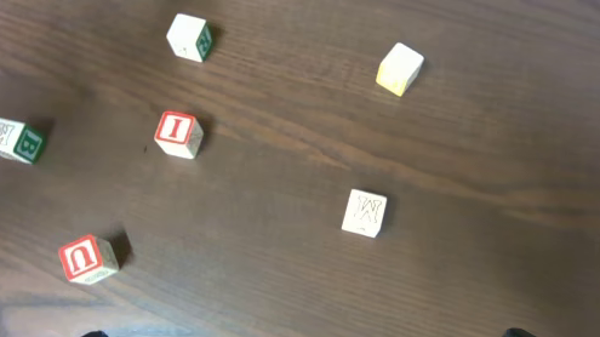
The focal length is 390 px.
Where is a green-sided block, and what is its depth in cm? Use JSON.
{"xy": [29, 146], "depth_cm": 36.7}
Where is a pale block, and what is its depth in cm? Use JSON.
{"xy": [364, 218], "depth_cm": 32.3}
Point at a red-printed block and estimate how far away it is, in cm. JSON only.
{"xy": [89, 260], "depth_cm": 32.0}
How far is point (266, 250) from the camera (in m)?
0.348
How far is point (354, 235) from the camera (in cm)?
35.0
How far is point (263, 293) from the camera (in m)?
0.338
